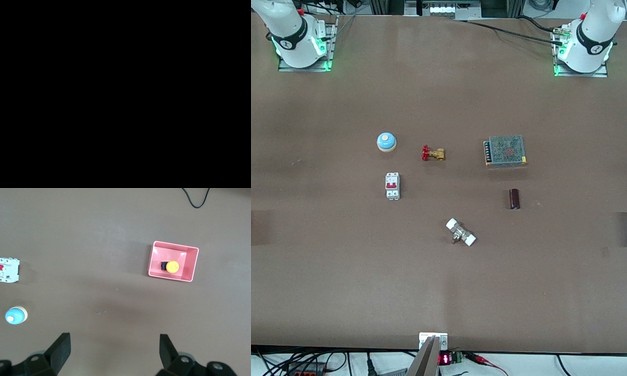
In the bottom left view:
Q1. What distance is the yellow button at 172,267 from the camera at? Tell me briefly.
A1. 46.4 centimetres.

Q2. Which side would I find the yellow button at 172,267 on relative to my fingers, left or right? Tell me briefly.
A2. Should be right.

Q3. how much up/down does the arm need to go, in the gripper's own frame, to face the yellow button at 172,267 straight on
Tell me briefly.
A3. Around 7.2 centimetres up, I think.

